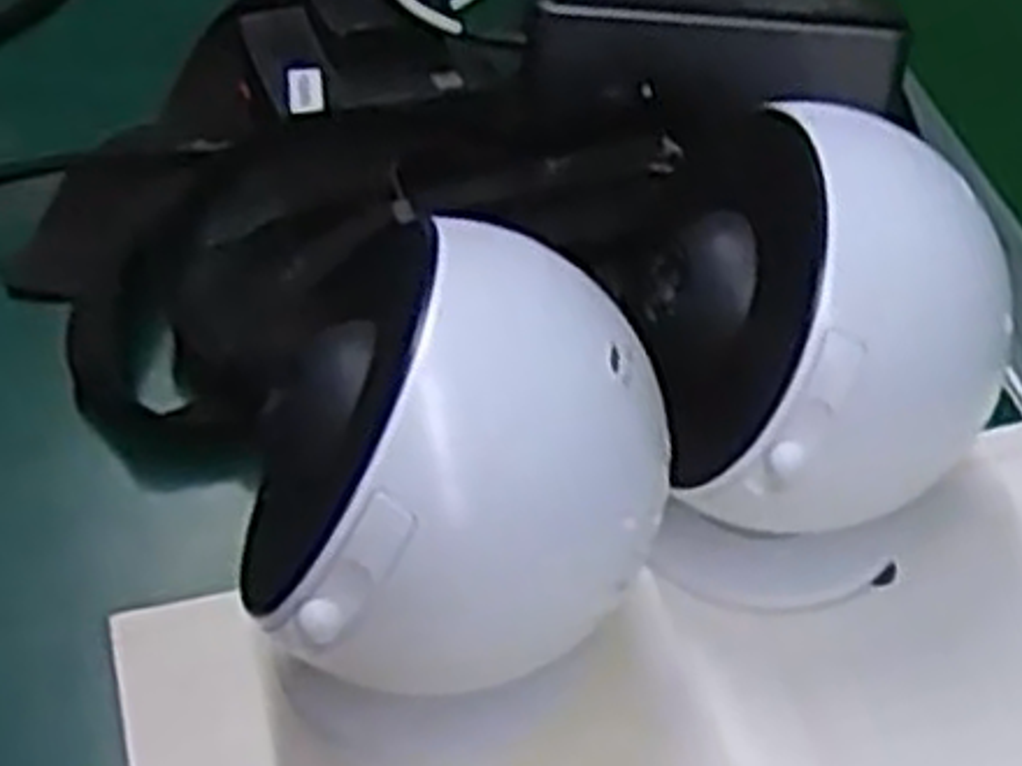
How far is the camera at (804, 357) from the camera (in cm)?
40.7
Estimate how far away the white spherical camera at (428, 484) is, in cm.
34.9
